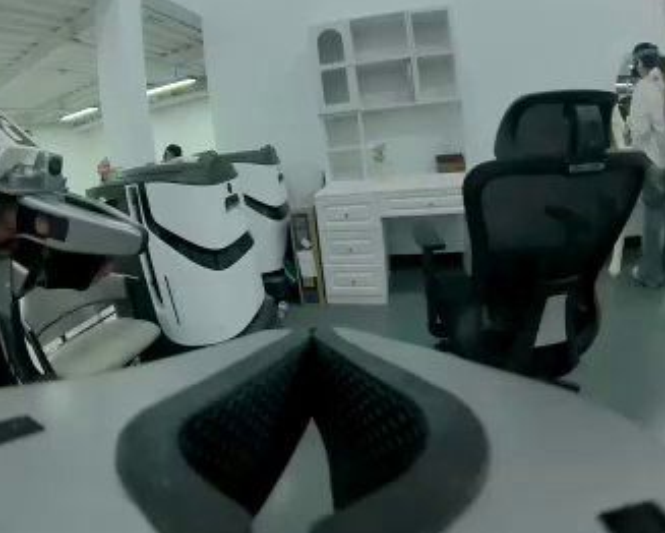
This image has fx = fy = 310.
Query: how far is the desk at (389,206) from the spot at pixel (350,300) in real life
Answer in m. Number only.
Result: 0.68
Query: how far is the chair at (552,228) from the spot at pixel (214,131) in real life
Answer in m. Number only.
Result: 2.62
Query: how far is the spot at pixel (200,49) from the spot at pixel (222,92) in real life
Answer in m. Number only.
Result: 1.97
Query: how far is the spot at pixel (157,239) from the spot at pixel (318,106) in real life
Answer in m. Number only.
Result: 1.39
